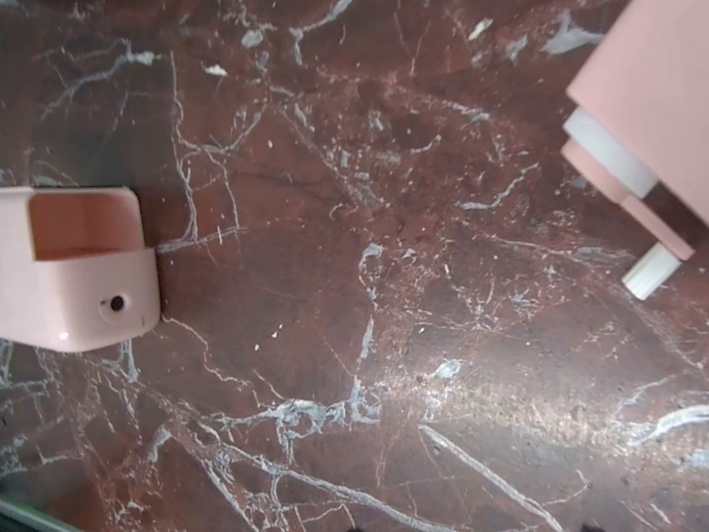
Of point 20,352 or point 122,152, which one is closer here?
point 122,152

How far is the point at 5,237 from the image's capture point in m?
0.29

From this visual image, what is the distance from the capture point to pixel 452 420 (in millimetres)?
222

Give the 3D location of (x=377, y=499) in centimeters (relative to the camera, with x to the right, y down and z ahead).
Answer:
(1.4, 11.5, 25.2)

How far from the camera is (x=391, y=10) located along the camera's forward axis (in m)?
0.21

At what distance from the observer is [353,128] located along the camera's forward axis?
23.2 cm

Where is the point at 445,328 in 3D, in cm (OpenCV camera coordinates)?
(4.4, 2.7, 21.8)

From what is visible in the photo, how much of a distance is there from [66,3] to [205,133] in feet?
0.40

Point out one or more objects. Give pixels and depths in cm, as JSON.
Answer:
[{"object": "pink pencil sharpener", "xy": [64, 268], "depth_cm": 27.5}]

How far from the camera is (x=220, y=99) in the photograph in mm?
275

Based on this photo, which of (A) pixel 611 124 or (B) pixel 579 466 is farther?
(B) pixel 579 466

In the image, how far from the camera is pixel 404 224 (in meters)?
0.22

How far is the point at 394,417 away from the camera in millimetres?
240

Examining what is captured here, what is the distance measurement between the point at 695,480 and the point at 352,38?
232 millimetres

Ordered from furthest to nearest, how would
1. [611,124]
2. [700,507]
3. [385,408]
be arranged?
[385,408]
[700,507]
[611,124]

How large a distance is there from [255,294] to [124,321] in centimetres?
7.4

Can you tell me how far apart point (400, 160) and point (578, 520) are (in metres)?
0.17

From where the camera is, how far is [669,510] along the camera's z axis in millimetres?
170
